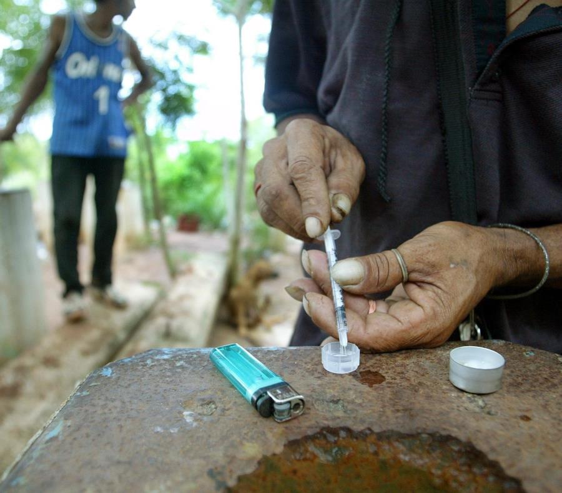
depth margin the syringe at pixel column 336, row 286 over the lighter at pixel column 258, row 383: 7.9 cm
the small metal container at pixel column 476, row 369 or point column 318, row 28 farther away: point column 318, row 28
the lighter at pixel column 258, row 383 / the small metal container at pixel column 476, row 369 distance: 14.3 cm
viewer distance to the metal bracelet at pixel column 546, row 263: 53.5 cm
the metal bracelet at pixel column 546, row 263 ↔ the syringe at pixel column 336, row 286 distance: 16.1 cm
